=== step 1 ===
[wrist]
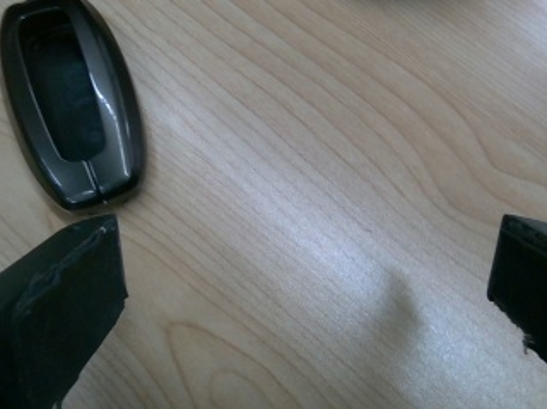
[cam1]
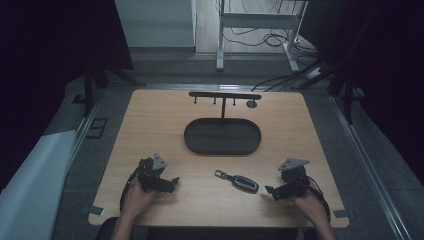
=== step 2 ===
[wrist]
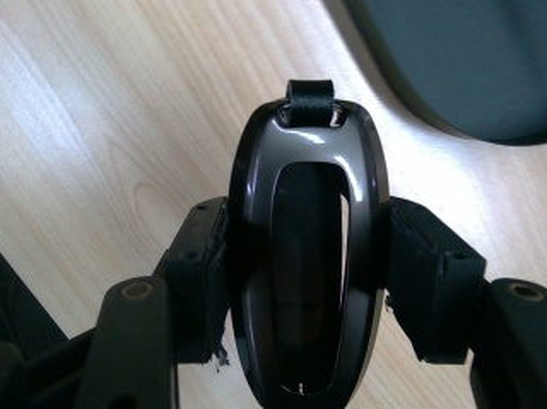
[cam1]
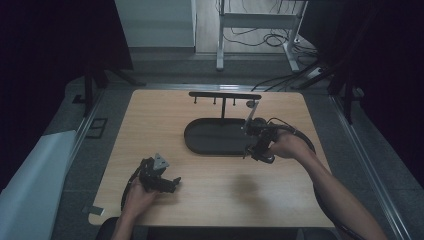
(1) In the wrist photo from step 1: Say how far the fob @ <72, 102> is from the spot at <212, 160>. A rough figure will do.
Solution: My estimate is 5 cm.
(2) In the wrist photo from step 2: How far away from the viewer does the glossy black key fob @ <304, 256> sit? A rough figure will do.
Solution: 8 cm.
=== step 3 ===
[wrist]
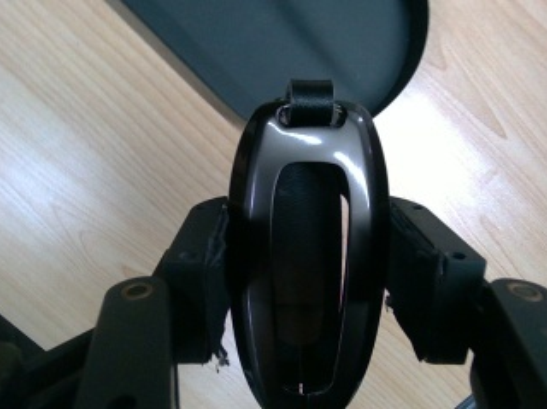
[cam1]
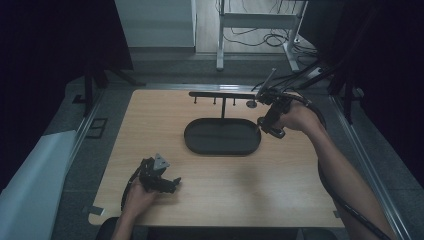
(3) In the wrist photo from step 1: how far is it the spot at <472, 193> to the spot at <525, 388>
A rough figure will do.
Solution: I'd say 6 cm.
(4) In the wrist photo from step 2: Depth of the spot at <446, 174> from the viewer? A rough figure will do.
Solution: The depth is 22 cm.
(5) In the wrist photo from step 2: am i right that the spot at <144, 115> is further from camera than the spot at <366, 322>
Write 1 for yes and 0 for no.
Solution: 1
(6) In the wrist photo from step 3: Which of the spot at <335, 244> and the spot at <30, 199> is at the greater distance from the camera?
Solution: The spot at <30, 199>, by depth.
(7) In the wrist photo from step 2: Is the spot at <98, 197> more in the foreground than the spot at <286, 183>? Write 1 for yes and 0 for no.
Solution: 0
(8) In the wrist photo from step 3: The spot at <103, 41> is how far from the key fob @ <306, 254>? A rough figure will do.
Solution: ~26 cm
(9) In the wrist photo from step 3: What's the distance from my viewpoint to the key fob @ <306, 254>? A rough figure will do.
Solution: 8 cm, roughly.
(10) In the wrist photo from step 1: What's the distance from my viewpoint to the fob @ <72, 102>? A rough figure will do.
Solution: It's 12 cm away.
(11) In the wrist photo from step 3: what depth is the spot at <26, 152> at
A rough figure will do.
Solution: The depth is 28 cm.
